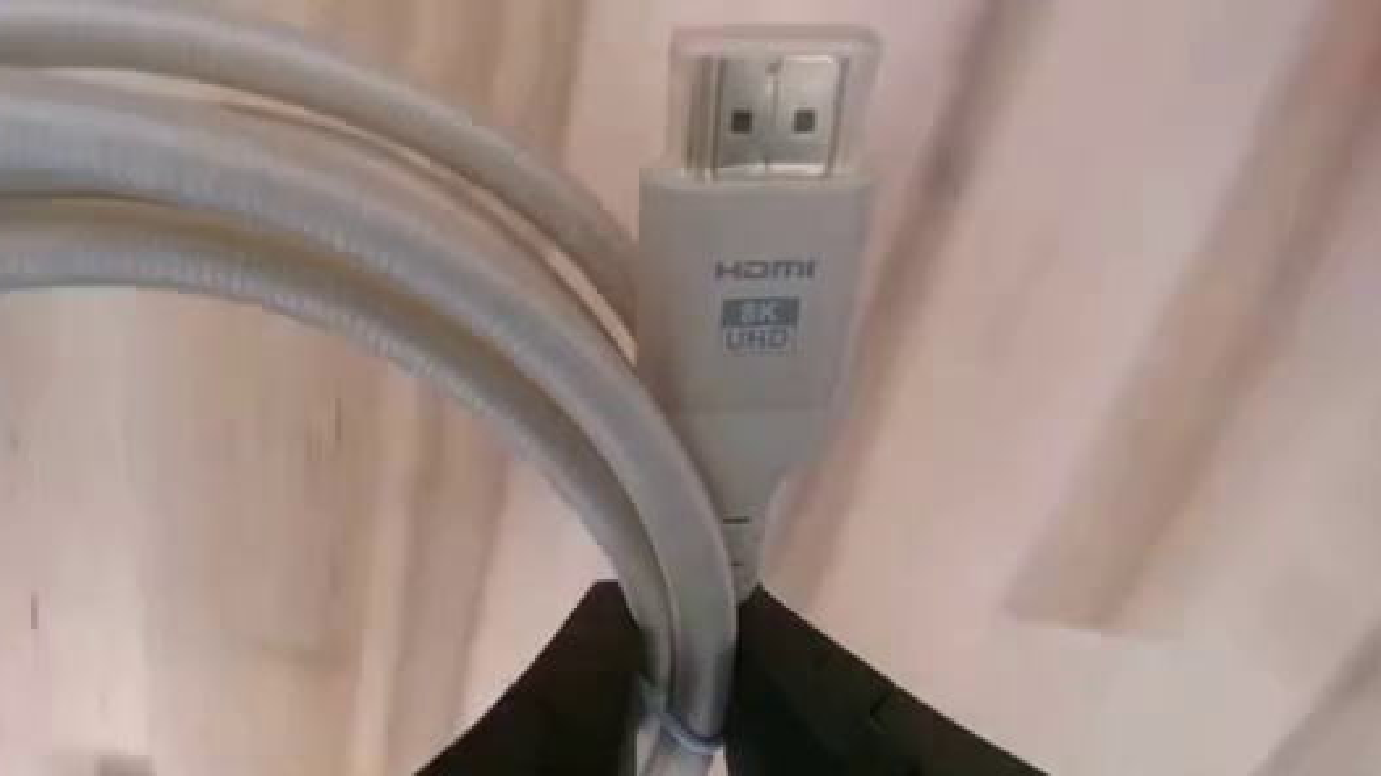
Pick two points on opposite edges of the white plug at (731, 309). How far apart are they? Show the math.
Real span ≈ 2.1 cm
Edge pixels: (641, 304), (855, 317)
Span in the image = √((855 - 641)² + (317 - 304)²) = 214 px
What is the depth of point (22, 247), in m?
0.07
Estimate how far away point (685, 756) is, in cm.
9.6
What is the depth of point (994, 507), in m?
0.18
